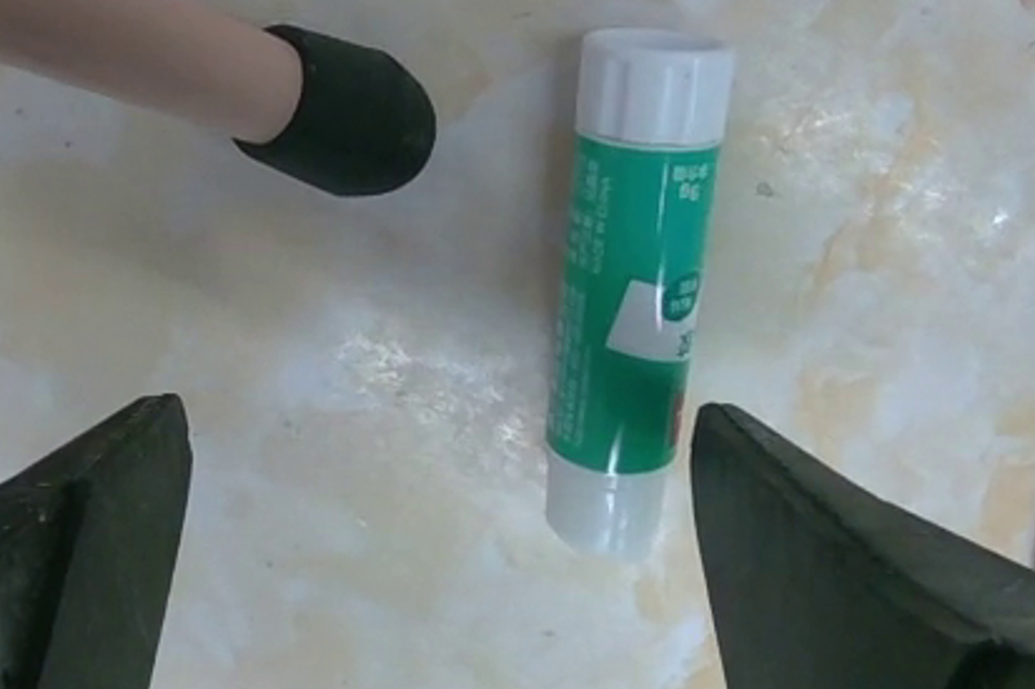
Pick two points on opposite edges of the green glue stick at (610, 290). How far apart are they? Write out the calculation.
Real size ≈ 1.8 cm
Opposite edges: (562, 286), (696, 299)
Apparent size = sqrt((696 - 562)^2 + (299 - 286)^2) = 135 px
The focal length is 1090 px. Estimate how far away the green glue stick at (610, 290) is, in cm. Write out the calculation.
Depth = focal length * real size / apparent size = 1090 * 1.8 / 135 = 14.5 cm
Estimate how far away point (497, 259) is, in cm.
16.4
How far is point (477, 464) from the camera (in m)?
0.177
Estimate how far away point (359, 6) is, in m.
0.152
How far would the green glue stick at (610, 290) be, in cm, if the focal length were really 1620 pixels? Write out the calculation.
Depth = focal length * real size / apparent size = 1620 * 1.8 / 135 = 21.6 cm
